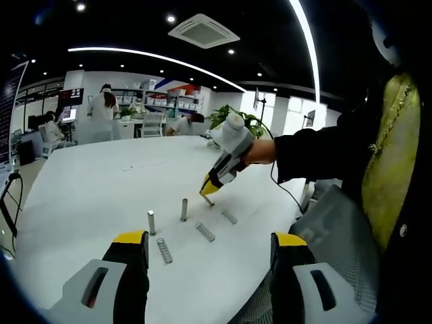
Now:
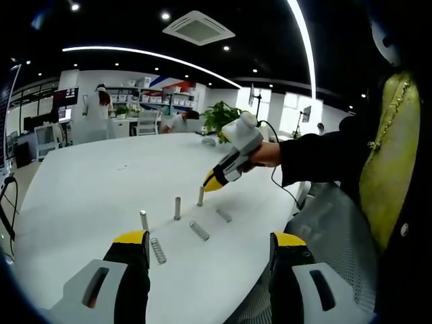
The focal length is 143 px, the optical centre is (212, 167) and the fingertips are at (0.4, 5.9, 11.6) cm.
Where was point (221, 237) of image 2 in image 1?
[225, 239]
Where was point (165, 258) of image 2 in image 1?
[171, 258]
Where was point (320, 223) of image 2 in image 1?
[323, 225]
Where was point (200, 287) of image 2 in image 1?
[205, 288]
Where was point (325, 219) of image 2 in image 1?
[328, 221]
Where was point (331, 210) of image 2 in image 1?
[333, 213]
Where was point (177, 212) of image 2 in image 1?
[184, 214]
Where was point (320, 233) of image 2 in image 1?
[323, 237]
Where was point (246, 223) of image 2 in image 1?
[250, 225]
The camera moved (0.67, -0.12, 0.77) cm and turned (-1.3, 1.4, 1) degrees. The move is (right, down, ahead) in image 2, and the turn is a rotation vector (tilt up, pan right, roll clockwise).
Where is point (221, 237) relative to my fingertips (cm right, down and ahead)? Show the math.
In image 1: (225, 239)
Lens distortion: small
Corrected for the turn = (225, 239) rotated by (1.3, -1.4, -1) degrees = (223, 235)
Disparity in x = 223 - 221 = 2 px, too small to triangulate
Depth by eye ≈ 28.0 cm
Right of the camera ≈ 1.8 cm
Down from the camera ≈ 15.0 cm
From the fingertips = (right, down, depth) - fingertips = (1.8, 15.0, 28.0) - (0.4, 5.9, 11.6) = (1.4, 9.1, 16.4) cm
Is that point where the fingertips would close? no
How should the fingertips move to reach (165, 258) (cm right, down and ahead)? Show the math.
In image 1: (171, 258)
Lens distortion: too large to triangulate
Depth by eye ≈ 20.7 cm
Right of the camera ≈ -8.4 cm
Down from the camera ≈ 16.1 cm
From the fingertips = (right, down, depth) - fingertips = (-8.4, 16.1, 20.7) - (0.4, 5.9, 11.6) = (-8.8, 10.2, 9.1) cm
Is that point where the fingertips would close? no
